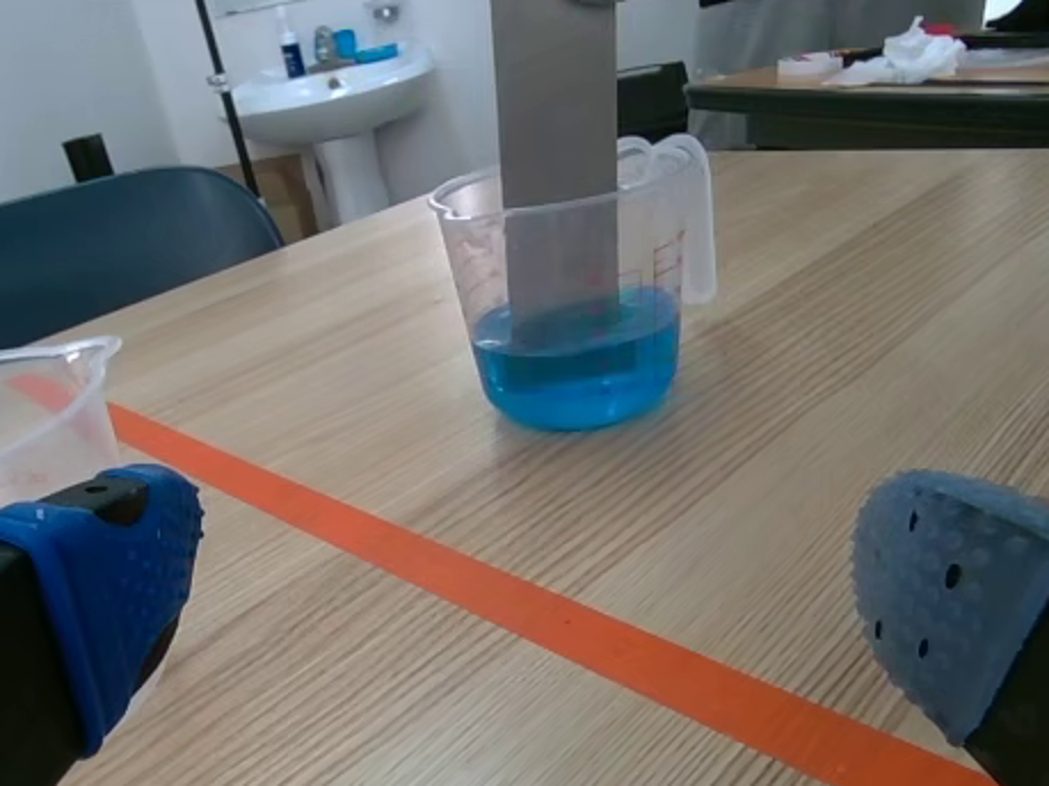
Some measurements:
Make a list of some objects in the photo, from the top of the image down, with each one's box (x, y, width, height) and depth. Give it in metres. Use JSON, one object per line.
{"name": "soap bottle", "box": [277, 7, 29, 73], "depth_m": 2.369}
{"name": "white crumpled tissue", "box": [825, 16, 142, 71], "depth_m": 0.759}
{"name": "white pedestal sink", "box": [233, 41, 201, 183], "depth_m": 2.191}
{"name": "clear plastic measuring cup", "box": [432, 135, 286, 295], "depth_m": 0.306}

